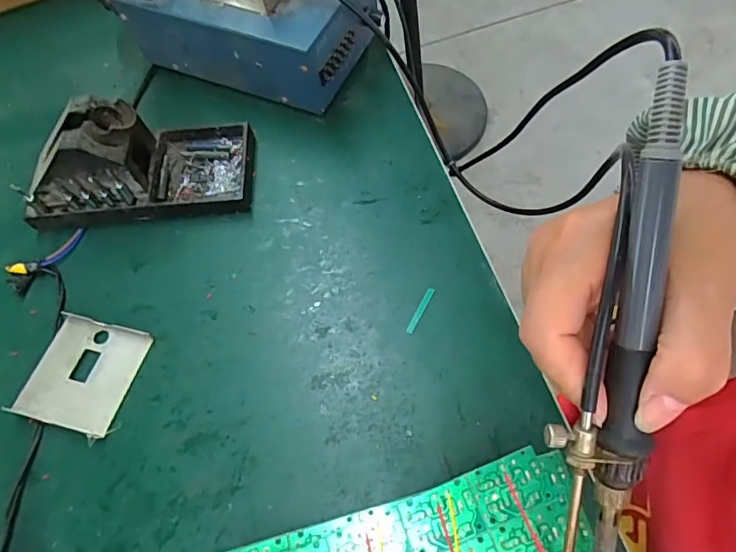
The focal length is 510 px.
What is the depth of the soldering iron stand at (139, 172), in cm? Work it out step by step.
Edge pixels: (36, 163), (254, 163)
Physical size ≈ 15.9 cm
Size in the image = 254 − 36 = 218 px
Distance from the camera = focal length × physical size ÷ size in the image = 510 × 15.9 ÷ 218 = 37.2 cm
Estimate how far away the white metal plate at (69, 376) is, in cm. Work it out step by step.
Edge pixels: (104, 322), (53, 425)
Physical size ≈ 7.4 cm
Size in the image = √((104 − 53)² + (425 − 322)²) = 115 px
Distance from the camera = focal length × physical size ÷ size in the image = 510 × 7.4 ÷ 115 = 32.8 cm
